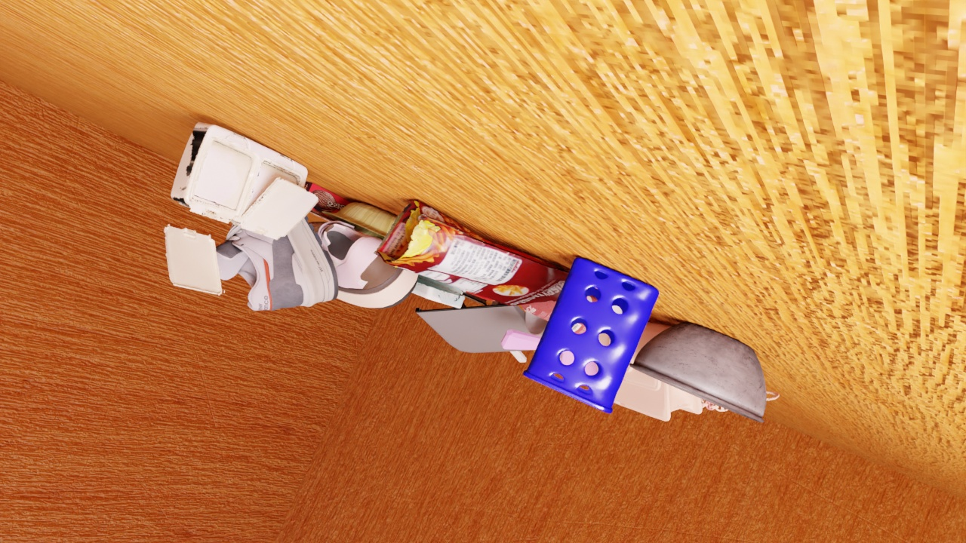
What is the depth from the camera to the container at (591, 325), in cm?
62.2
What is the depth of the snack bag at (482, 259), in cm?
74.4
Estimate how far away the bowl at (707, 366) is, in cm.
73.4
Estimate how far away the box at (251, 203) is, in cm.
77.9
